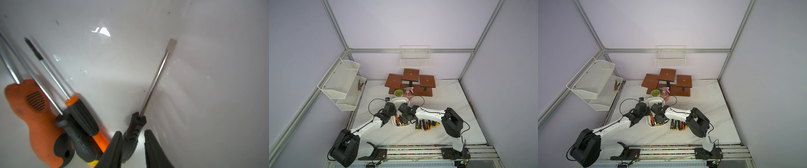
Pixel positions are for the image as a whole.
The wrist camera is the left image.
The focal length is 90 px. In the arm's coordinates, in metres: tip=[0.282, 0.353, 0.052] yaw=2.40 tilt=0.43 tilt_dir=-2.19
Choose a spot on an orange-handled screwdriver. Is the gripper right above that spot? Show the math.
Orange-handled screwdriver: at (36, 113)
Going straight down, the gripper lands at: (133, 132)
Offset right in the picture ~ -0.088 m
Offset up in the picture ~ 0.024 m
Picture right, in the arm's axes = (cos(yaw), sin(yaw)) = (cos(2.40), sin(2.40)) = (-0.737, 0.675)
Picture up, in the arm's axes = (-sin(yaw), cos(yaw)) = (-0.675, -0.737)
Move = offset right * picture right + offset up * picture up = -0.088 * (-0.737, 0.675) + 0.024 * (-0.675, -0.737) = (0.049, -0.077) m
New position = tip + move = (0.282, 0.353) + (0.049, -0.077) = (0.331, 0.276) m
Distance to move = sqrt(0.049**2 + (-0.077)**2) = 0.091 m
Lined up (within 0.02 m)? 0.091 >= 0.02, so no
